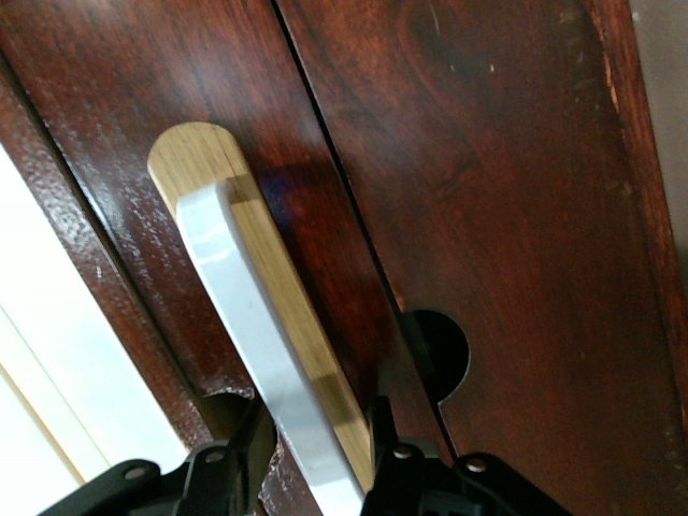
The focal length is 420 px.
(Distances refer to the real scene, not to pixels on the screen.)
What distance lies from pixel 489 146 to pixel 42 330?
16.8 cm

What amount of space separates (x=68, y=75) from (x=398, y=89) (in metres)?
0.102

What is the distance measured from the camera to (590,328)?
0.165m

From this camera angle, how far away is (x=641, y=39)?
140mm

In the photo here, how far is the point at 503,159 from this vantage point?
0.145 metres

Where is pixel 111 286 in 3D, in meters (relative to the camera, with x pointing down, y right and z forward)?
(0.008, -0.081, 0.142)

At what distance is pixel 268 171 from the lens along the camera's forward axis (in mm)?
138

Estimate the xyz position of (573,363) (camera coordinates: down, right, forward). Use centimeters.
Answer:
(4.1, 9.2, 16.8)

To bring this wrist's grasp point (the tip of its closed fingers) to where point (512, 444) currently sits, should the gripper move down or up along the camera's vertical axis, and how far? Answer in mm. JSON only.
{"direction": "down", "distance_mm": 24}

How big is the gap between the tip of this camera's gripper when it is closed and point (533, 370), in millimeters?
88

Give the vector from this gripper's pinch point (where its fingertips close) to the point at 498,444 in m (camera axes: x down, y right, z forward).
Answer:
(0.023, 0.075, 0.010)

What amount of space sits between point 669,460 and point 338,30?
22.6cm

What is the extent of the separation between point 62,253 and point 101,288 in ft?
0.055

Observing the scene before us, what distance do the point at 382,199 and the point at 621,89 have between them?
92mm

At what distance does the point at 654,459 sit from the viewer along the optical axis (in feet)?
0.608

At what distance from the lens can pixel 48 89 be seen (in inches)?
4.98

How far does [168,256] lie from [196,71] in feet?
0.199

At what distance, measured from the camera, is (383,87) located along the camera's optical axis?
0.135m

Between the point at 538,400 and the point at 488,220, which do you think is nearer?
the point at 488,220

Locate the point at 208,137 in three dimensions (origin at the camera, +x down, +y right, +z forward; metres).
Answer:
(-0.040, -0.044, 0.132)

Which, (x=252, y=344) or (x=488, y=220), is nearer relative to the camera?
(x=252, y=344)

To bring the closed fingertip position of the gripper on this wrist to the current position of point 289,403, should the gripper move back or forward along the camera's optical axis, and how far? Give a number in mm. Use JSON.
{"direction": "back", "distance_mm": 39}

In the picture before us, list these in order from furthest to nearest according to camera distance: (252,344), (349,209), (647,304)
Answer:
(647,304) > (349,209) > (252,344)

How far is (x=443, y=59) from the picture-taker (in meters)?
0.135

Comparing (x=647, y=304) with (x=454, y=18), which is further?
(x=647, y=304)

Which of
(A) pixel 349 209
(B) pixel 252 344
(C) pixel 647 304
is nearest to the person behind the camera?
(B) pixel 252 344

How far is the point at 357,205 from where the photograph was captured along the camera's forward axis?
0.144m
